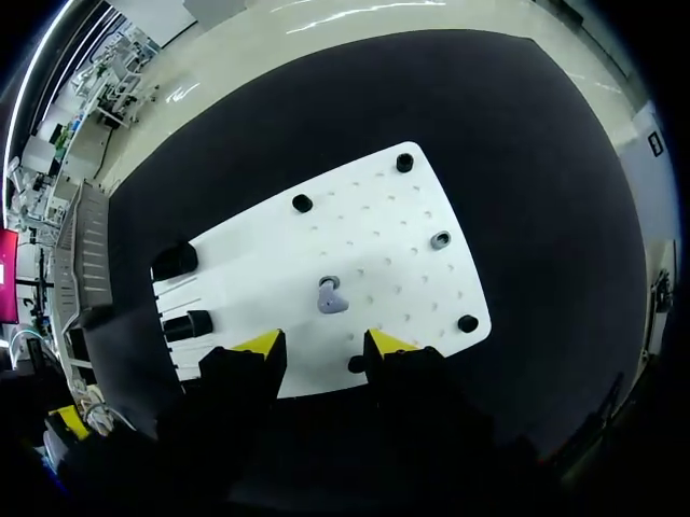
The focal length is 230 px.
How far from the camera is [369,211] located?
0.159 meters

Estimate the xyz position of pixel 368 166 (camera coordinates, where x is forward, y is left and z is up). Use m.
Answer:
(0.163, -0.027, 0.065)

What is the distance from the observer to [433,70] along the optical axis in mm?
167

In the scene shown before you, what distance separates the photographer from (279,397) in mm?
157

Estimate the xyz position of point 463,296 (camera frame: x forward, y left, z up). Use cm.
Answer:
(13.8, -9.1, -3.1)

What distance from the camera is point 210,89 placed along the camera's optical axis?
233mm

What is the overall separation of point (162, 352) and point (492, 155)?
396mm

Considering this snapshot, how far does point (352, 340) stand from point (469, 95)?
0.251 metres

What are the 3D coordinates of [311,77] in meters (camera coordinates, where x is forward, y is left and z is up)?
(0.196, 0.023, 0.192)

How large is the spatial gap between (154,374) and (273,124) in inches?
13.13

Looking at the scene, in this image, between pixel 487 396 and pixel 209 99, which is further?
pixel 209 99

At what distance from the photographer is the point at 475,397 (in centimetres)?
12.7

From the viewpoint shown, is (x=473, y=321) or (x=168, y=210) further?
(x=168, y=210)

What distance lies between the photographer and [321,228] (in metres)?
0.165

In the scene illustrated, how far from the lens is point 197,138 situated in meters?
0.222

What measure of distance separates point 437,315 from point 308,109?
0.210m

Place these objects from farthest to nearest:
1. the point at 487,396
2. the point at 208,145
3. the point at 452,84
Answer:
the point at 208,145, the point at 452,84, the point at 487,396

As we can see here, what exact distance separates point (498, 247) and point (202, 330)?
0.246 m

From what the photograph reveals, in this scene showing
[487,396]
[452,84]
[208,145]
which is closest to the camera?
[487,396]

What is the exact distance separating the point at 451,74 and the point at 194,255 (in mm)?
317

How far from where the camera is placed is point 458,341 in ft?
0.442

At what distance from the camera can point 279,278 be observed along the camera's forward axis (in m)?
0.167

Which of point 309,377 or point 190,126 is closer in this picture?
point 309,377
